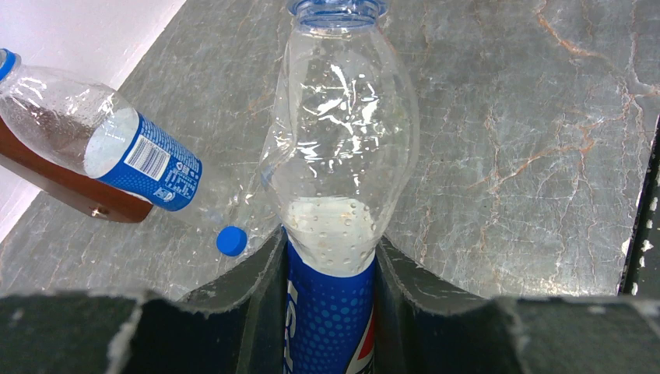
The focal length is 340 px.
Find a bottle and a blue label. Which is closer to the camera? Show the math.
Bottle: at (69, 117), depth ≈ 21.9 cm
Blue label: at (156, 171), depth ≈ 27.4 cm
Compare the depths: 21.9 < 27.4
Closer to the camera: bottle
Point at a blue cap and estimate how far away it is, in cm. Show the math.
Pixel: (232, 237)
Opposite edges: (225, 254), (238, 227)
Span in pixels = √((238 - 225)² + (254 - 227)²) = 30 px
Actual span ≈ 2.9 cm
Depth = focal length · actual span / span in pixels = 340 · 2.9 / 30 = 32.9 cm
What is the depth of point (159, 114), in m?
0.49
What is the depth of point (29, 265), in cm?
45.1
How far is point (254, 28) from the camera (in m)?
0.51
